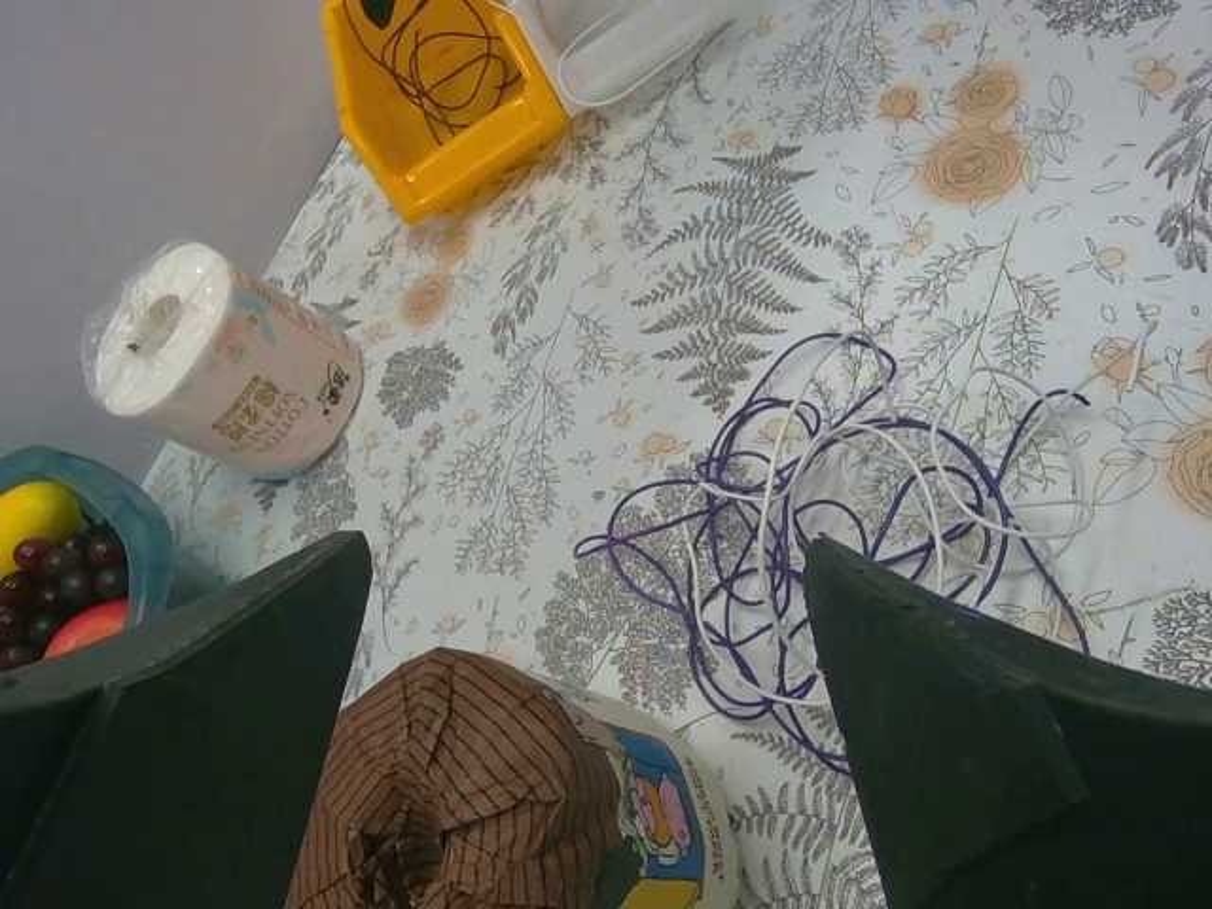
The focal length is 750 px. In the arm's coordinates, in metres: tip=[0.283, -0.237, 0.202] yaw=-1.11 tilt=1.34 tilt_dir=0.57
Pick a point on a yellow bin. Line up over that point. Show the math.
Yellow bin: at (427, 169)
Where the gripper would land: (784, 679)
Offset right in the picture ≈ -0.175 m
Offset up in the picture ≈ 0.307 m
Picture right, in the arm's axes = (cos(yaw), sin(yaw)) = (cos(-1.11), sin(-1.11)) = (0.445, -0.896)
Picture up, in the arm's axes = (-sin(yaw), cos(yaw)) = (0.896, 0.445)
Move = offset right × picture right + offset up × picture up = -0.175 × (0.445, -0.896) + 0.307 × (0.896, 0.445) = (0.197, 0.293) m
Target = tip + move = (0.283, -0.237) + (0.197, 0.293) = (0.480, 0.056) m
Distance to move = √(0.197² + 0.293²) = 0.353 m
Lined up to begin with (within 0.02 m)? 0.353 ≥ 0.02, so no
